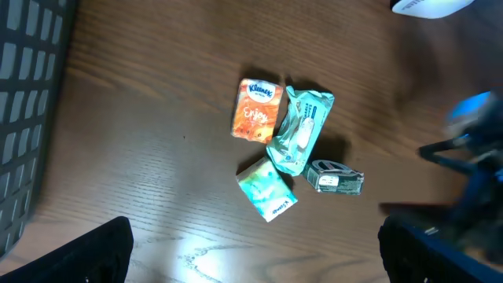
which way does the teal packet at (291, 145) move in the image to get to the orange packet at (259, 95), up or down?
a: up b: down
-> a
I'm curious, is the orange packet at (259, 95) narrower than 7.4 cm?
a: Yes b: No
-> a
